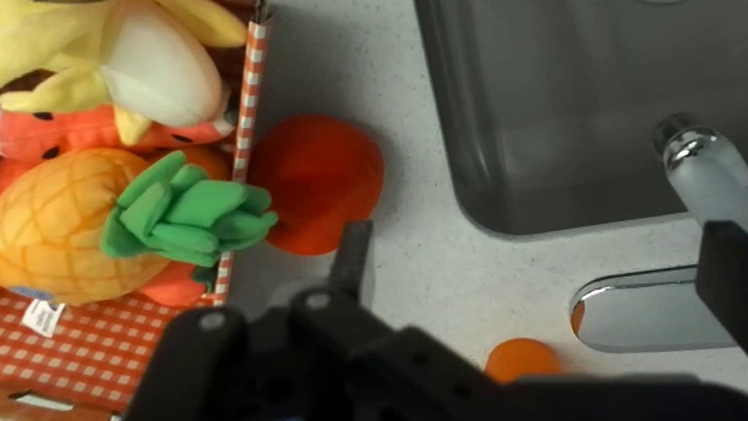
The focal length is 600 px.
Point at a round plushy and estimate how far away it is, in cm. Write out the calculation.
Position in the image: (35, 245)
Opposite edges: (50, 160), (80, 303)
Span in the image = √((80 − 50)² + (303 − 160)²) = 146 px
Physical span ≈ 7.3 cm
Distance = focal length × physical span ÷ span in the image = 600 × 7.3 ÷ 146 = 30.0 cm
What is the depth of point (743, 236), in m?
0.14
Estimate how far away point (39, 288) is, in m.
0.29
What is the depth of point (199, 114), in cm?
29.2
